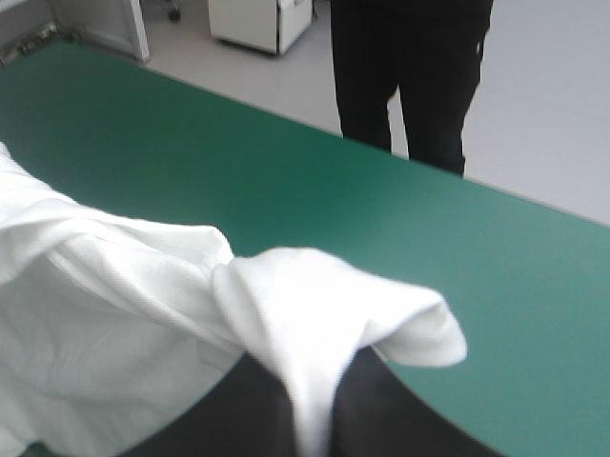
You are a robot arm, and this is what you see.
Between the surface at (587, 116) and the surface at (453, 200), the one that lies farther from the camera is the surface at (587, 116).
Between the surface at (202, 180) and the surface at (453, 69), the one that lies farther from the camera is the surface at (453, 69).
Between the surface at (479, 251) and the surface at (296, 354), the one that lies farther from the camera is the surface at (479, 251).
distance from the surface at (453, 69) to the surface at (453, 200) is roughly 0.412 m
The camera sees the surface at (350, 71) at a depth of 1.169 m.
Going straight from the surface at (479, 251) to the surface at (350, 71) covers 0.683 m.
